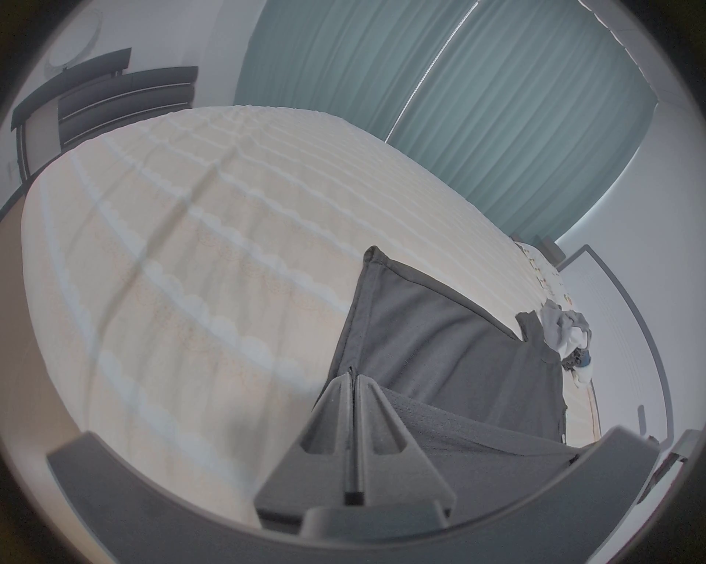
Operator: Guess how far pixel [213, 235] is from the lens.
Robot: 6.2 inches
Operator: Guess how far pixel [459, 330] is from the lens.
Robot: 8.9 inches
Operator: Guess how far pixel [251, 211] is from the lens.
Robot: 7.8 inches
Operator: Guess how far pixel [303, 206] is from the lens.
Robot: 9.6 inches
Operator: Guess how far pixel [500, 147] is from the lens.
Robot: 39.4 inches
